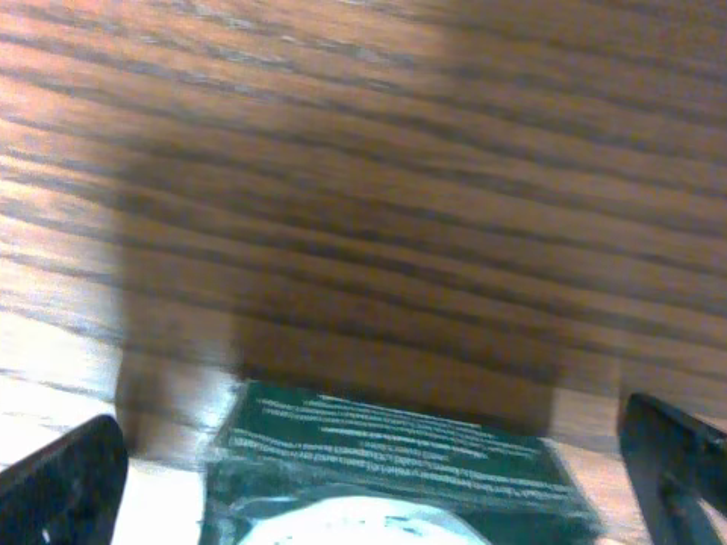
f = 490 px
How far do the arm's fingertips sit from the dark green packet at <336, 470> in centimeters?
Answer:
2.0
